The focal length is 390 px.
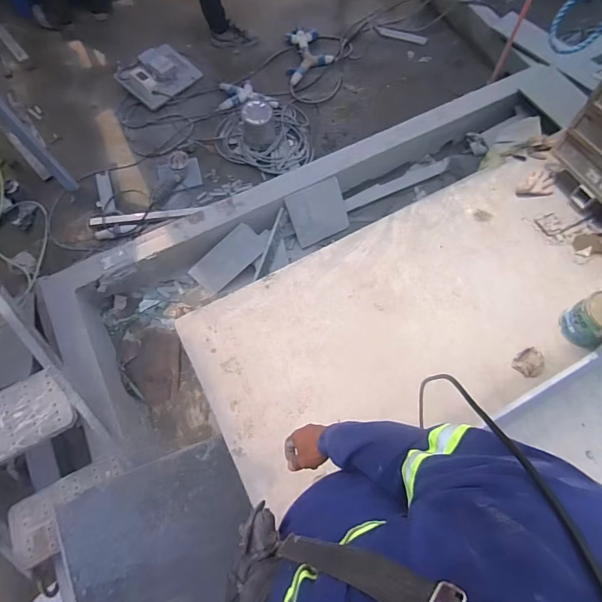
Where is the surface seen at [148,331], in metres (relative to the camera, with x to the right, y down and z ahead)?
(-0.677, 0.130, 1.794)

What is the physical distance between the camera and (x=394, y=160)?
1960 millimetres

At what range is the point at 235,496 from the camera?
4.841 feet

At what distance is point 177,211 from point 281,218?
1.741 feet

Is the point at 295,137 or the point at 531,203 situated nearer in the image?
the point at 531,203

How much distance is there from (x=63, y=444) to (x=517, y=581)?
5.665 ft

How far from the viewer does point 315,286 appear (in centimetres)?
162.9

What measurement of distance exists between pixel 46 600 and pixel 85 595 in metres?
0.487

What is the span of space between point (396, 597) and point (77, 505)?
3.954 feet

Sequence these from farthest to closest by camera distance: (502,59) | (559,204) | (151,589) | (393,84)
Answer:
(393,84) → (502,59) → (559,204) → (151,589)

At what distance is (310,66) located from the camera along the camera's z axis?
226.8 cm

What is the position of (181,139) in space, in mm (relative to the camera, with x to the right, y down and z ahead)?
(-639, -883, 2131)

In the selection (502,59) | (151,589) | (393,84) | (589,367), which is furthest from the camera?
(393,84)

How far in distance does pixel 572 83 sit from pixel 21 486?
2990 mm

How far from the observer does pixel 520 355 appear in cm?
144.5

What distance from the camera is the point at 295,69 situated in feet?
7.405

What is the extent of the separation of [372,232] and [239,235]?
599 millimetres

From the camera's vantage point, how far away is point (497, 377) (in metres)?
1.439

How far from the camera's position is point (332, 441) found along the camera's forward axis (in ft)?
2.042

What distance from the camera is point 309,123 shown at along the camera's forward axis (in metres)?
2.120

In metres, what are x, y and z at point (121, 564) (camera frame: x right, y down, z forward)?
(-0.512, 0.752, 1.176)

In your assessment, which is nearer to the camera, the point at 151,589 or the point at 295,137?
the point at 151,589

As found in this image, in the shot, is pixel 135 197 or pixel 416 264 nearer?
pixel 416 264
